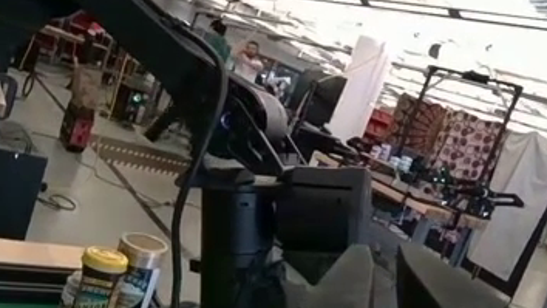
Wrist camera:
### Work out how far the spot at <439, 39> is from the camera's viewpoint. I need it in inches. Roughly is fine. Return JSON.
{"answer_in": 203}

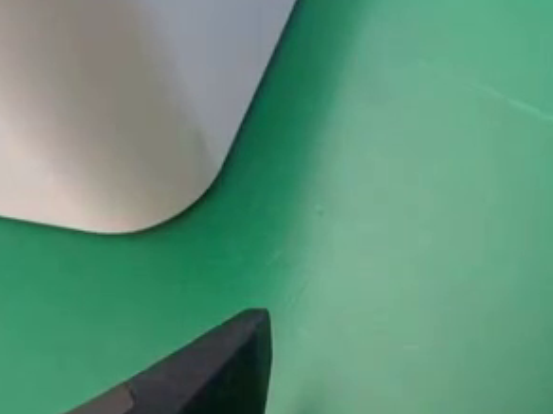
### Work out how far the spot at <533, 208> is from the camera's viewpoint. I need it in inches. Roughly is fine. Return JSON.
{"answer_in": 6}

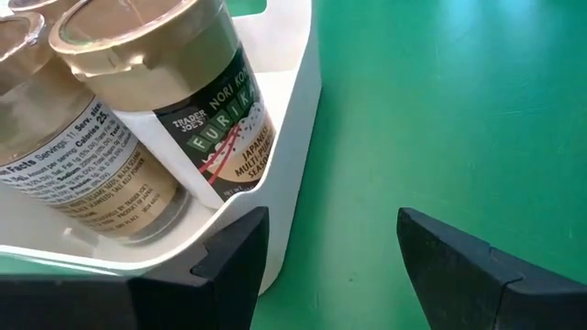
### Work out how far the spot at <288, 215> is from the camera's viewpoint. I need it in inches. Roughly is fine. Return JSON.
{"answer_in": 6}

